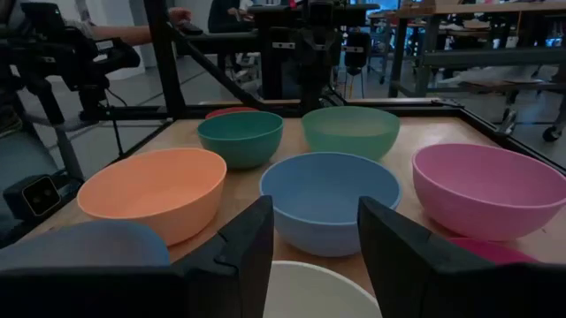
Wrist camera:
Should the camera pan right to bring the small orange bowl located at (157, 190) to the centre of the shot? no
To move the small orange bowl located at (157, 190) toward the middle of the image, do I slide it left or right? right
